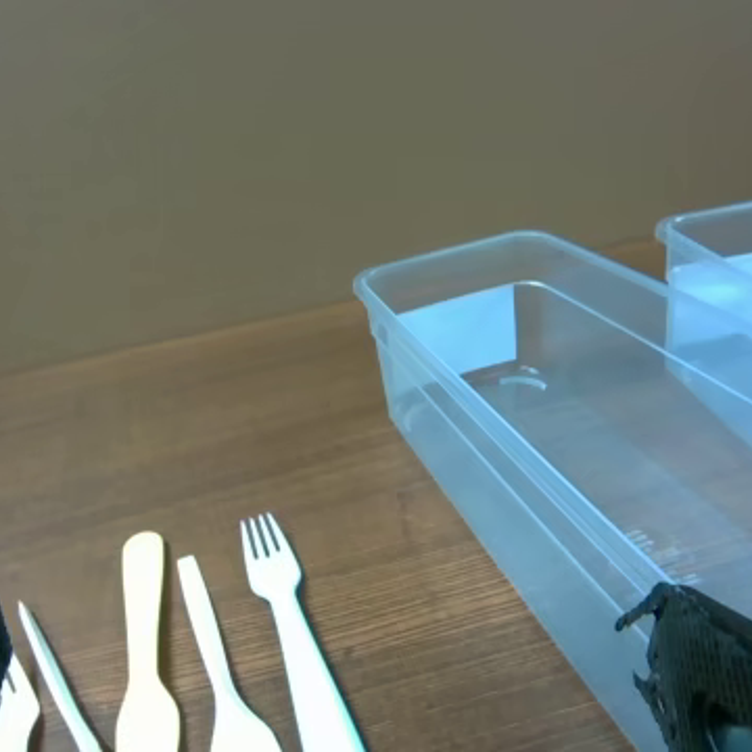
Along the approach direction, how far is the container near <588, 427> past the fingertips, in cm?
28.8 cm
Along the approach direction, how far is the white fork near <322, 702> past the fingertips, in cm?
12.1 cm
Along the approach direction, how far is the white plastic utensil near <147, 719> past the fingertips, in cm?
12.1 cm
In the camera on the hand, the white fork near <322, 702> is how much up or down from the gripper center line, in cm?
Down by 17.2 cm
Seen from my wrist camera, is the white plastic utensil near <147, 719> above or below my line, and how far, in cm?
Down by 18.3 cm
For alignment with the container near <588, 427>, would you move the gripper left or right?
Right
The white plastic utensil near <147, 719> left of the gripper? Reply YES or NO.
YES
